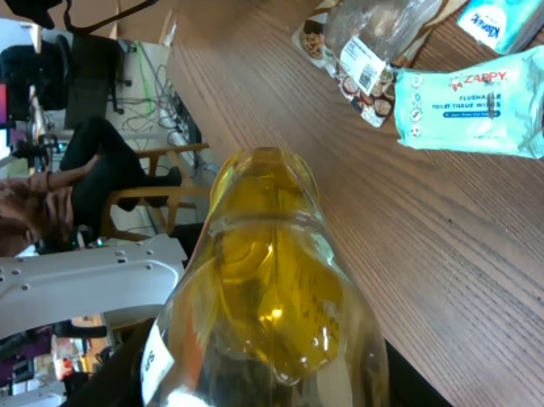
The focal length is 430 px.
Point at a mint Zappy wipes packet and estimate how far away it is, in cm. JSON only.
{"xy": [472, 109], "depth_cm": 33.4}
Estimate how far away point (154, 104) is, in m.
3.495
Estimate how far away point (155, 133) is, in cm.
349.8
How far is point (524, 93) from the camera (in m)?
0.308
